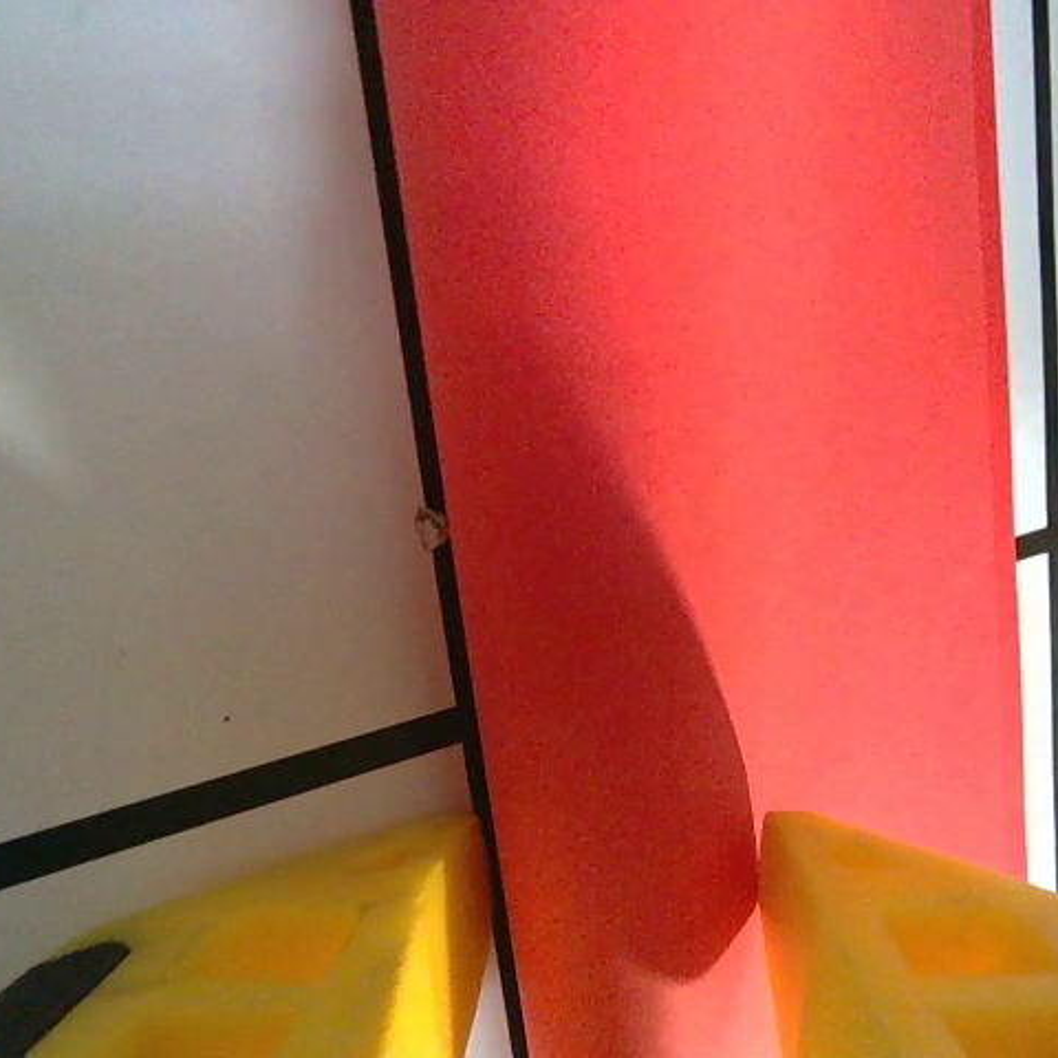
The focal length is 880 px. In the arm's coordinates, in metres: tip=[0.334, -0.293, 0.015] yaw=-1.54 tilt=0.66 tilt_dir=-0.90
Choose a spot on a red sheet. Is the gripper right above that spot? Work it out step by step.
Red sheet: pixel (702, 221)
Where the gripper would land: (615, 851)
Offset right in the picture ~ 0.007 m
Offset up in the picture ~ 0.066 m
Picture right, in the arm's axes = (cos(yaw), sin(yaw)) = (cos(-1.54), sin(-1.54)) = (0.031, -1.000)
Picture up, in the arm's axes = (-sin(yaw), cos(yaw)) = (1.000, 0.031)
Move = offset right * picture right + offset up * picture up = 0.007 * (0.031, -1.000) + 0.066 * (1.000, 0.031) = (0.066, -0.005) m
New position = tip + move = (0.334, -0.293) + (0.066, -0.005) = (0.400, -0.298) m
Distance to move = sqrt(0.066**2 + (-0.005)**2) = 0.066 m
Lined up (within 0.02 m)? 0.066 >= 0.02, so no
